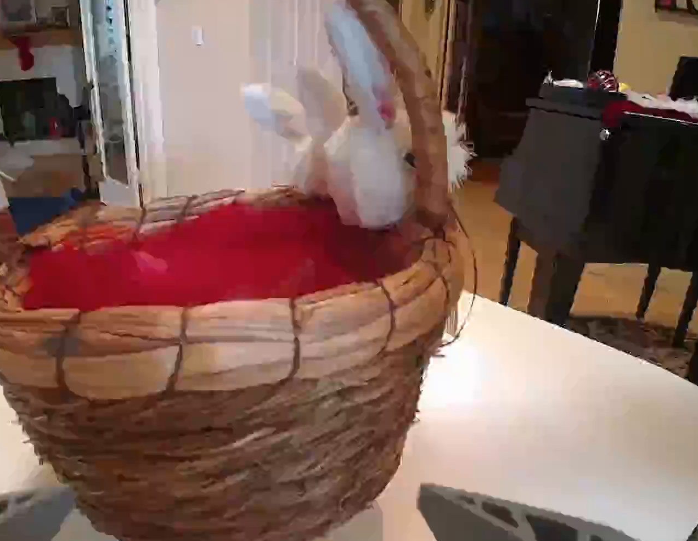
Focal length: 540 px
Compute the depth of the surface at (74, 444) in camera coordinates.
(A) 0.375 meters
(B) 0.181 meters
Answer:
(B) 0.181 meters
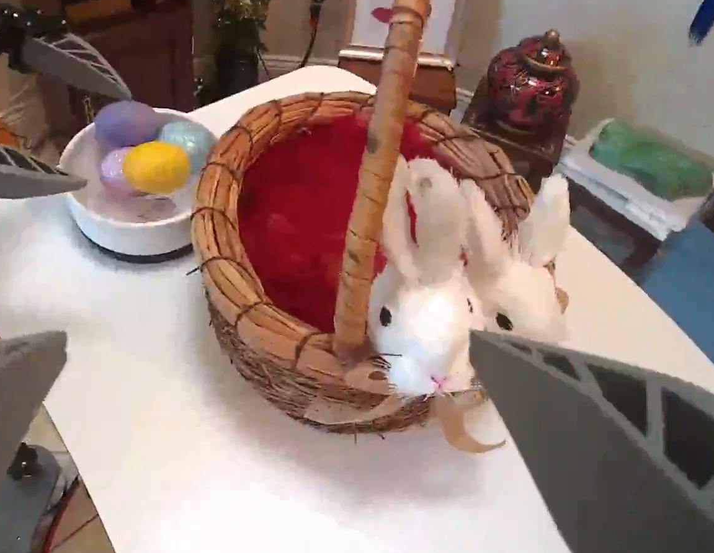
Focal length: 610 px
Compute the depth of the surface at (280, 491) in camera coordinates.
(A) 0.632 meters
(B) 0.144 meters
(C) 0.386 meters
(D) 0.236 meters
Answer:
(C) 0.386 meters
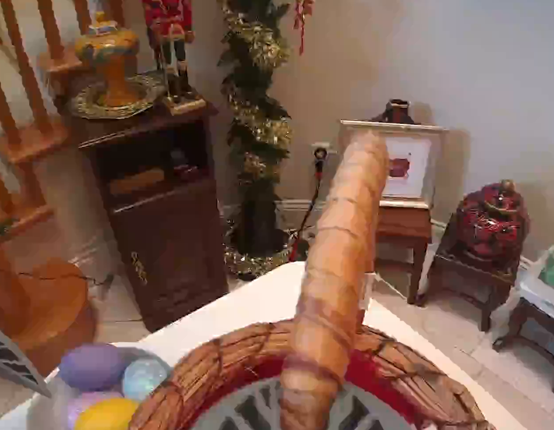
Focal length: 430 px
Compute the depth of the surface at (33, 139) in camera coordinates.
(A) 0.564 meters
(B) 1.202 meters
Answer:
(B) 1.202 meters
